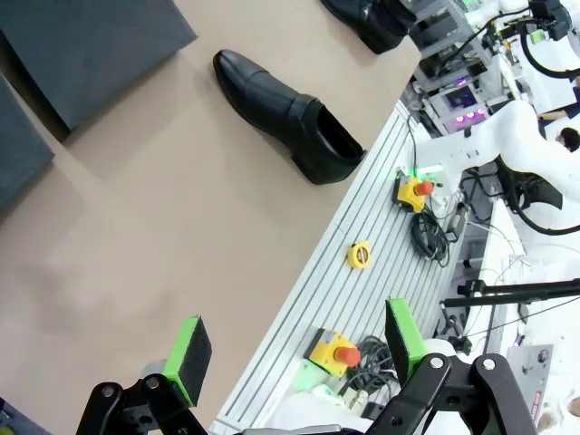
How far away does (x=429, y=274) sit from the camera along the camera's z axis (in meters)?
0.847

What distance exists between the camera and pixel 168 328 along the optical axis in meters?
0.361

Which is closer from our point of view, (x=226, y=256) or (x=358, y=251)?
(x=226, y=256)

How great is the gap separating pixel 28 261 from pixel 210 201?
0.245m

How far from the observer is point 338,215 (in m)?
0.711

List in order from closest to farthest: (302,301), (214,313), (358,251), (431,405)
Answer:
(431,405), (214,313), (302,301), (358,251)

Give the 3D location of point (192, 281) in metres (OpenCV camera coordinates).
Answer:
(-0.122, 0.072, 0.389)

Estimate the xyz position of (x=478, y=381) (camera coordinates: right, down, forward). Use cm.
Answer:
(5.8, 4.9, 8.2)

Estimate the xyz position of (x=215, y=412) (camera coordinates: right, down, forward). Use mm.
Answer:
(-99, 244, 367)

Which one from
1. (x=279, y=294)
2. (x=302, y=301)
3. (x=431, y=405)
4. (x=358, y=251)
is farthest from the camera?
(x=358, y=251)

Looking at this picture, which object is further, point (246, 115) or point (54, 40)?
point (246, 115)

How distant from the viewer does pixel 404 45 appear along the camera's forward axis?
2.519 feet

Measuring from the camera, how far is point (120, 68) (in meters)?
0.315

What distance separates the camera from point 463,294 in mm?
900

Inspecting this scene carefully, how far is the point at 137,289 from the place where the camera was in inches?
13.82

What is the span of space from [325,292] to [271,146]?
12.83 inches

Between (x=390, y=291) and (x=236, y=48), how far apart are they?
2.034ft

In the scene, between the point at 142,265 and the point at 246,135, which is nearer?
the point at 142,265

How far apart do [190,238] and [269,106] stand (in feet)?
0.687

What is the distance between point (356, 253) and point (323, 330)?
0.182 m

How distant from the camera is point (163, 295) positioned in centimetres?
36.6

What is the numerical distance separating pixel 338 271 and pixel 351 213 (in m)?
0.136

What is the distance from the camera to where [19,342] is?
0.260 metres
